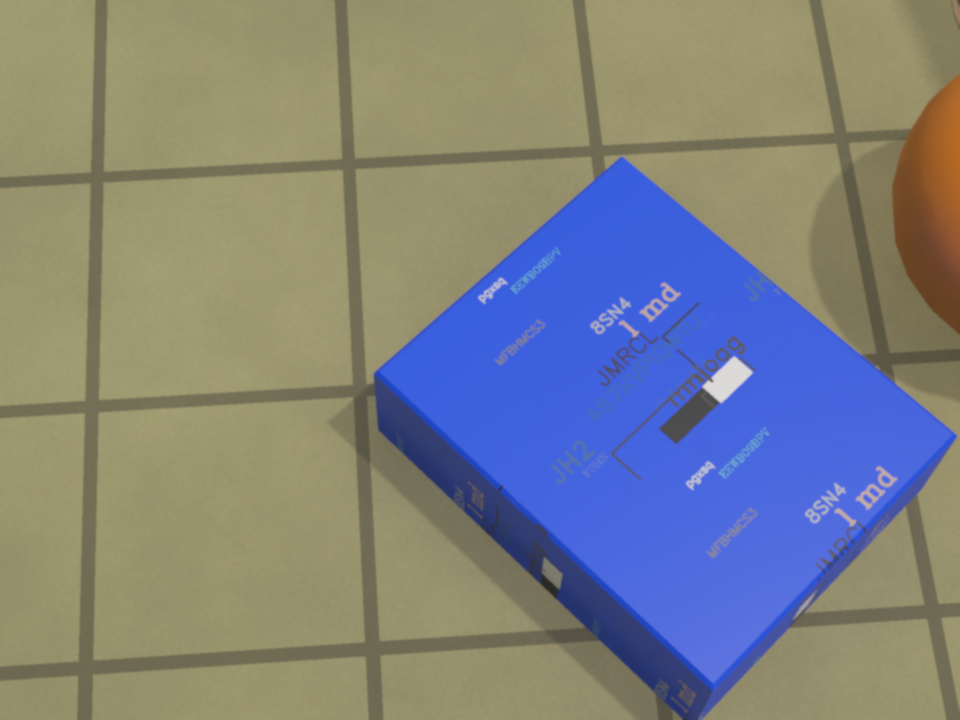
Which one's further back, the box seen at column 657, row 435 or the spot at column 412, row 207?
The spot at column 412, row 207
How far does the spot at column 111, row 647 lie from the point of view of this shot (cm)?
Around 33.5 centimetres
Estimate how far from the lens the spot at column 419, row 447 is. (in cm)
Around 34.0 centimetres
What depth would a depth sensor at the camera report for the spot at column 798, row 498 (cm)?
Around 32.0 centimetres
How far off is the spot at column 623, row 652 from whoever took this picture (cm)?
Around 33.0 centimetres
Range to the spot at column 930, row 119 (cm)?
Around 33.9 centimetres
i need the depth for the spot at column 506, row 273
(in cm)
Around 33.9 centimetres
